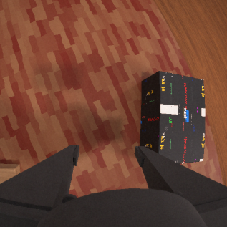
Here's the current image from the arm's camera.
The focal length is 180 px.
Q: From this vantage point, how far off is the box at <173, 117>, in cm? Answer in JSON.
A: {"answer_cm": 19.7}
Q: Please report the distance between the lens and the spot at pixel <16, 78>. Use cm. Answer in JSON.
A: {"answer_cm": 19.7}
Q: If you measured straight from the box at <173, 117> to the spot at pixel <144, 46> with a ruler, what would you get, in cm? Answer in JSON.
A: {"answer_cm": 12.2}
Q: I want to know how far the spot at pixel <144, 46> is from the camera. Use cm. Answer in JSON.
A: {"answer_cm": 25.2}
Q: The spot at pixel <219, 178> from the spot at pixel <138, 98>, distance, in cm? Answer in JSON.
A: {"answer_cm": 22.7}
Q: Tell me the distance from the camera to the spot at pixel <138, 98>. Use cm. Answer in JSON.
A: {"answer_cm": 24.2}
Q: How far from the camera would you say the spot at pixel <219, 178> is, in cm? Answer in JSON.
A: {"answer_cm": 28.0}
